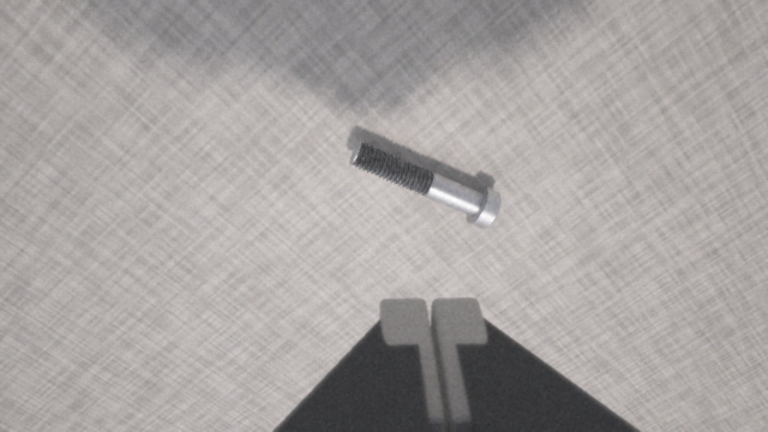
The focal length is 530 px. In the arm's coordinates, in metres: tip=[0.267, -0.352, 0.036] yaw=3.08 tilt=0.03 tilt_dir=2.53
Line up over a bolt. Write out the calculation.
Bolt: pixel (430, 185)
Where the gripper would land: (398, 177)
Error right in the image ≈ 0.009 m
Error up in the image ≈ 0.002 m
Image right, in the arm's axes = (cos(yaw), sin(yaw)) = (cos(3.08), sin(3.08)) = (-0.998, 0.062)
Image up, in the arm's axes = (-sin(yaw), cos(yaw)) = (-0.062, -0.998)
Move = error right · image right + error up · image up = 0.009 · (-0.998, 0.062) + 0.002 · (-0.062, -0.998) = (-0.009, -0.001) m
Target = tip + move = (0.267, -0.352) + (-0.009, -0.001) = (0.258, -0.353) m
Distance to move = √((-0.009)² + (-0.001)²) = 0.009 m
Lined up before moving (within 0.02 m)? 0.009 < 0.02, so yes
